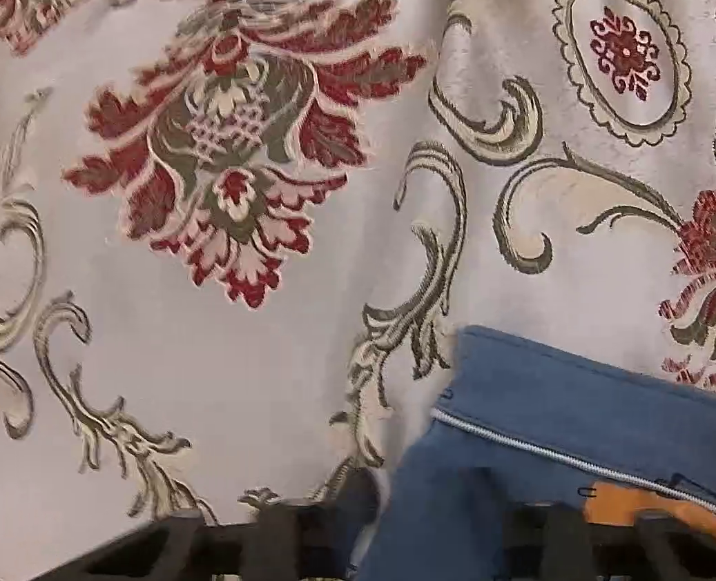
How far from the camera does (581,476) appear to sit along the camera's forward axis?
122 millimetres

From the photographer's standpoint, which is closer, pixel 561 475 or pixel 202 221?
pixel 561 475

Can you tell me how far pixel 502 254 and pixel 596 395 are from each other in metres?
0.065

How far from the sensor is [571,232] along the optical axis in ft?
0.577

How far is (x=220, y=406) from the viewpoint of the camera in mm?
185

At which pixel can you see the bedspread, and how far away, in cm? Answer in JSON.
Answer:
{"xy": [275, 330], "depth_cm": 19.5}

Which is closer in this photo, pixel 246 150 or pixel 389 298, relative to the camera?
pixel 389 298

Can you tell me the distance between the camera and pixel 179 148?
8.34 inches

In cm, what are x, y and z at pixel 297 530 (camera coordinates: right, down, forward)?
(-1.1, 3.9, 7.8)

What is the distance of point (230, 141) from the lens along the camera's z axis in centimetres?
20.7

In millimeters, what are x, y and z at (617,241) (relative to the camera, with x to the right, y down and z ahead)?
(93, -20, 171)

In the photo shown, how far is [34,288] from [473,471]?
0.204 m

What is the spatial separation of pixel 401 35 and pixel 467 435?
0.549 ft

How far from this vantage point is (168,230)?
21.1 centimetres

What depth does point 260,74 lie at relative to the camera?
21.0 cm

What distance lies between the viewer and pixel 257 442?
175 mm

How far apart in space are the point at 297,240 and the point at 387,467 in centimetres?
9.5

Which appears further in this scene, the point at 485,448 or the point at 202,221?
the point at 202,221
